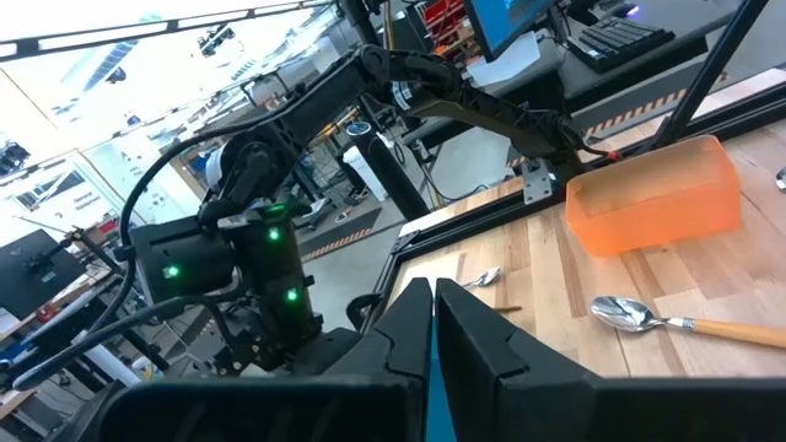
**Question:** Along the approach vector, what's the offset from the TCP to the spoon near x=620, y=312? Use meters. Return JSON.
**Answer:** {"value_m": 0.267}

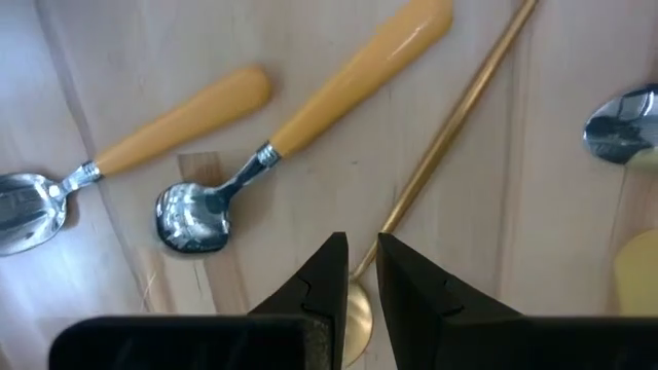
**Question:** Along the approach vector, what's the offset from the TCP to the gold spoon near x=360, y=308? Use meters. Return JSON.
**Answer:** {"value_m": 0.052}

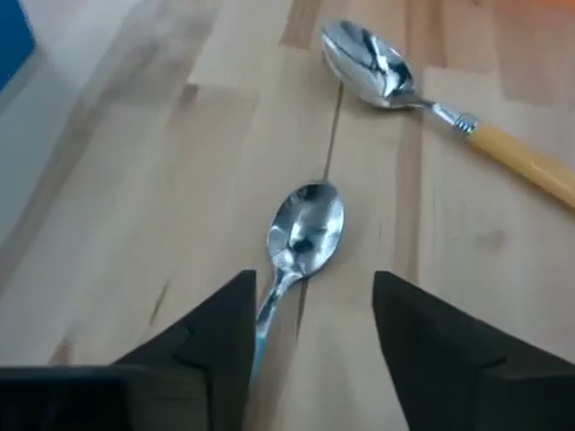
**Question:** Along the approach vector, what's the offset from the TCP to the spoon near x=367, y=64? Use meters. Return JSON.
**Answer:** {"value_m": 0.122}

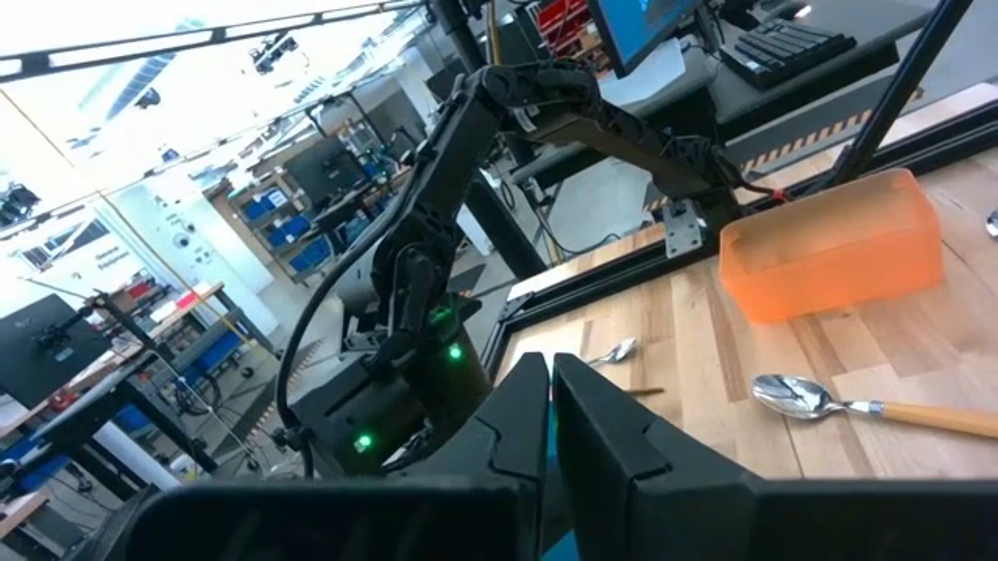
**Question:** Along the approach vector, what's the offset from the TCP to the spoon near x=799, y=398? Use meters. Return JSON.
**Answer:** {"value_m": 0.261}

